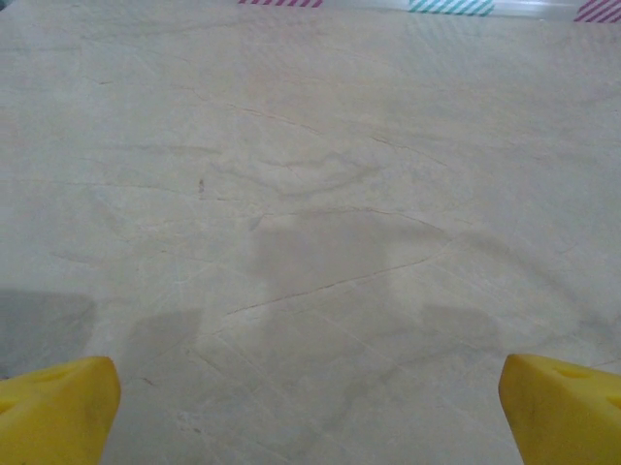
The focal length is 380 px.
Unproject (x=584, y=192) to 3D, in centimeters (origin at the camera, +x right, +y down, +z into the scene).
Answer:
(16.8, -2.5, 22.6)

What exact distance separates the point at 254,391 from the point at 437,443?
0.070m

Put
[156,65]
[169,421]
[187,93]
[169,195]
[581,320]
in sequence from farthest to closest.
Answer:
[156,65] > [187,93] > [169,195] > [581,320] > [169,421]

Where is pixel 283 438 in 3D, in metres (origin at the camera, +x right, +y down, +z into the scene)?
(-0.008, 0.074, 0.137)

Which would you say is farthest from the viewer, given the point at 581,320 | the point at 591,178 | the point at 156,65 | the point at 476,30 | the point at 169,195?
the point at 476,30

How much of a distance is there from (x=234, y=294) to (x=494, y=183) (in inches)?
6.54

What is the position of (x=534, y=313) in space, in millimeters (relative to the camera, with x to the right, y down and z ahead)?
(105, 37, 173)

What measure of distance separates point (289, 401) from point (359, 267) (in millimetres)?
70

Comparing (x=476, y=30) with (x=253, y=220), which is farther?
(x=476, y=30)

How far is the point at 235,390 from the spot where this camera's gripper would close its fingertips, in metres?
0.066

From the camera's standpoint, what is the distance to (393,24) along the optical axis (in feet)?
1.197

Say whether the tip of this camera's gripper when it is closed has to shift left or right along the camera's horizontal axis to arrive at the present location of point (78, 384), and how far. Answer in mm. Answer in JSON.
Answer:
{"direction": "left", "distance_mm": 48}

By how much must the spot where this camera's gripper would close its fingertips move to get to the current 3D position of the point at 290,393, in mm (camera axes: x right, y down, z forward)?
(-6, 27, 54)

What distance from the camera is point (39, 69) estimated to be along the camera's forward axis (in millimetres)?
290

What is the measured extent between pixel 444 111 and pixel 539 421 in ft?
0.782

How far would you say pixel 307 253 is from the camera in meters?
0.190

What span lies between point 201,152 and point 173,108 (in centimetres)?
5.5

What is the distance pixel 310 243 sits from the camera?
194 mm

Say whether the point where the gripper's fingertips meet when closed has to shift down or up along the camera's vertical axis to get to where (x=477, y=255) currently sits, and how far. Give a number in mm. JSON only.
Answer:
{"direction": "up", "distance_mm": 24}

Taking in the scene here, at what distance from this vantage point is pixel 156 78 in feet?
0.942

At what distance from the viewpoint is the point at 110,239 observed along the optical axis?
0.190 meters

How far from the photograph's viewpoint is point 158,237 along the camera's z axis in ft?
0.631

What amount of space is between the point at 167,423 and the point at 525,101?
315mm

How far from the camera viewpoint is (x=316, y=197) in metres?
0.215

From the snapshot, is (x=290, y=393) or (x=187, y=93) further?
(x=187, y=93)

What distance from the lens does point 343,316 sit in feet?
0.554

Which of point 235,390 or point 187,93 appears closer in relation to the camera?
point 235,390
